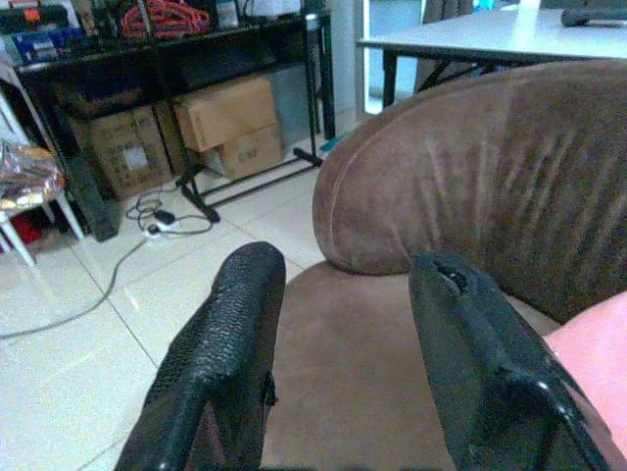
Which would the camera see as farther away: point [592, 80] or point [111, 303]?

Point [111, 303] is more distant.

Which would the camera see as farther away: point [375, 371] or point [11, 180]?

Point [11, 180] is more distant.

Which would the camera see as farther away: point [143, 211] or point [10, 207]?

Point [143, 211] is more distant.

